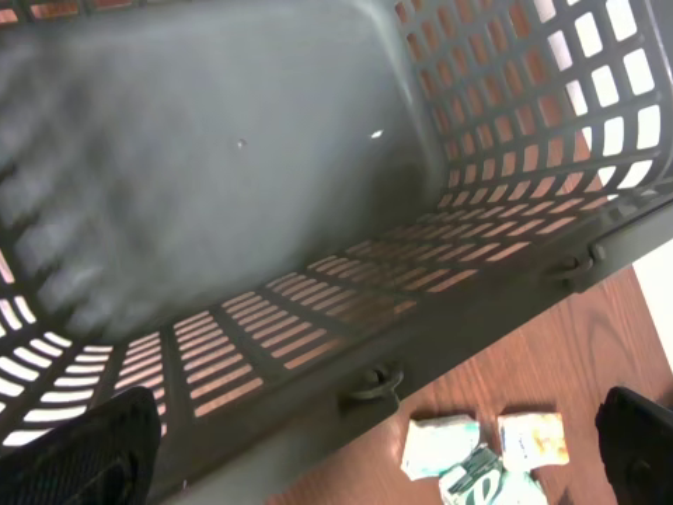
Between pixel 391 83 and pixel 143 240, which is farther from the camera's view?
pixel 391 83

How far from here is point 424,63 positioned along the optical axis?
41.6 cm

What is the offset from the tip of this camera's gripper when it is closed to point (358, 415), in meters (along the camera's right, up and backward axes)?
(0.000, -0.018, -0.048)

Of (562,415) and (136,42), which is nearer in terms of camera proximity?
(136,42)

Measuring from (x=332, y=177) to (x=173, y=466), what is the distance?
307 millimetres

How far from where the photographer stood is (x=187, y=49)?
0.37m

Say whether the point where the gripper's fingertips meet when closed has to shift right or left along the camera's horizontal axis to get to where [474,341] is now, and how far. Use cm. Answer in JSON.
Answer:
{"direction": "right", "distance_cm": 4.4}

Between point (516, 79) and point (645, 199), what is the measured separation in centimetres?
16.6

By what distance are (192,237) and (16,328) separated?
0.419 feet

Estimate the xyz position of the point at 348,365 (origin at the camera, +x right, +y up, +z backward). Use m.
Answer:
(0.004, -0.038, -0.155)

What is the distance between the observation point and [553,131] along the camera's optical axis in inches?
12.89

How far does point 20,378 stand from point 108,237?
0.13 m

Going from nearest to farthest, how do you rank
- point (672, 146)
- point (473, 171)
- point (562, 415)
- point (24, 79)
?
point (672, 146) < point (24, 79) < point (473, 171) < point (562, 415)

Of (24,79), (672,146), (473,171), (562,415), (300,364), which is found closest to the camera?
(300,364)

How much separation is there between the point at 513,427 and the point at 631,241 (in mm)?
342

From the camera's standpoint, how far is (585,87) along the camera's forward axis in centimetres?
29.6

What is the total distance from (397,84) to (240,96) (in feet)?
0.49

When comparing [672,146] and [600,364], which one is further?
[600,364]

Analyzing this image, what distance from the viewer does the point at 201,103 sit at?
14.80 inches

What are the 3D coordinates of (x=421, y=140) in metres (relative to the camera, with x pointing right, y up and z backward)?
(0.083, 0.109, -0.440)

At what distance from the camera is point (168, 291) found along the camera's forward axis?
1.192 ft

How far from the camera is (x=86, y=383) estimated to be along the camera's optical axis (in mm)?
260

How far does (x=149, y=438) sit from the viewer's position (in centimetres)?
9.9

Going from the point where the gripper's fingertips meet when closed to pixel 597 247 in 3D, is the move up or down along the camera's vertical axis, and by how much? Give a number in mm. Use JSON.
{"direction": "up", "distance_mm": 36}

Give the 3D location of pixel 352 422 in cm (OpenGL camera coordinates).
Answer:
(0.5, -5.3, -14.3)

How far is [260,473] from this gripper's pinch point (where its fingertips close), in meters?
0.06

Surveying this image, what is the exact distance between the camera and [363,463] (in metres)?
0.44
